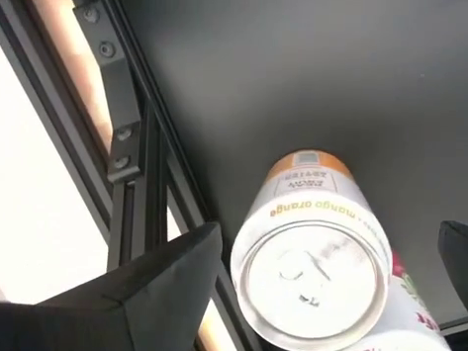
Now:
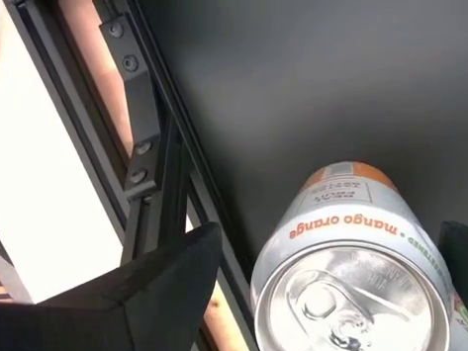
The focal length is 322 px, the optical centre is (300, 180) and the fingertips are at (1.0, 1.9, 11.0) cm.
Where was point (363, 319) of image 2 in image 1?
[323, 282]
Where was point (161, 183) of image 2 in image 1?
[144, 168]
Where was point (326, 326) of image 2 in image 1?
[294, 287]
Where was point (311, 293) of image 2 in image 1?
[284, 260]
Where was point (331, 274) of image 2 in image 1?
[303, 246]
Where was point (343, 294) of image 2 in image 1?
[310, 262]
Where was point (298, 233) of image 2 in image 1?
[277, 213]
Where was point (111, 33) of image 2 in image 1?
[86, 17]
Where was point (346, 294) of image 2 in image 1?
[312, 262]
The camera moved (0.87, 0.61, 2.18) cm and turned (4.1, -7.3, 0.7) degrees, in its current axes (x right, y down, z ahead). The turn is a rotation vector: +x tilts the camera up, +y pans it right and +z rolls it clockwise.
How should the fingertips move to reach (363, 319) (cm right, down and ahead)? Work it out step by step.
In image 1: (323, 282)
Lens distortion: small
Corrected for the turn = (323, 282) rotated by (-4.1, 7.3, -0.7) degrees = (367, 310)
Shift in y = 310 − 319 = -9 px, too small to triangulate
Estimated depth ≈ 9.3 cm
Right of the camera = (x − centre x) × depth ÷ focal length = (363 − 300) × 9.3 ÷ 322 = 1.8 cm
Down from the camera = (y − centre y) × depth ÷ focal length = (319 − 180) × 9.3 ÷ 322 = 4.0 cm
From the fingertips = (right, down, depth) − fingertips = (1.8, 4.0, 9.3) − (1.0, 1.9, 11.0) = (0.8, 2.1, -1.7) cm
Between the fingers? maybe
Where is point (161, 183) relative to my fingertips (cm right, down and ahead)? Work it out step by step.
In image 1: (144, 168)
Lens distortion: small
Corrected for the turn = (144, 168) rotated by (-4.1, 7.3, -0.7) degrees = (192, 193)
Shift in x = 192 − 161 = 31 px
Pixels from centre = 192 − 300 = -108 px
Depth = (focal length × move right − pixels from centre × move ahead) ÷ shift = (322 × 0.87 − (-108) × 2.18) ÷ 31 = (280.14 − (-235.44)) ÷ 31 = 515.58 ÷ 31 = 16.6 cm
Right of the camera = (x − centre x) × depth ÷ focal length = (161 − 300) × 16.6 ÷ 322 = -7.2 cm
Down from the camera = (y − centre y) × depth ÷ focal length = (183 − 180) × 16.6 ÷ 322 = 0.2 cm
From the fingertips = (right, down, depth) − fingertips = (-7.2, 0.2, 16.6) − (1.0, 1.9, 11.0) = (-8.2, -1.7, 5.6) cm
Between the fingers? no
